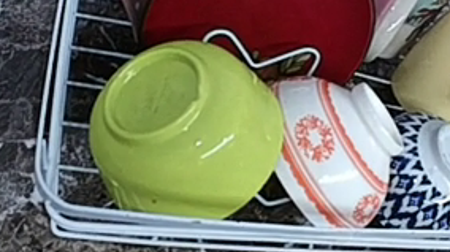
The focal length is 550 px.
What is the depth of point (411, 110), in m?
0.456
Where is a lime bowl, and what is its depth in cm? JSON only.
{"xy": [186, 130], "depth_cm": 26.3}
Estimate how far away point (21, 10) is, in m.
0.389
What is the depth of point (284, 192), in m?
0.300
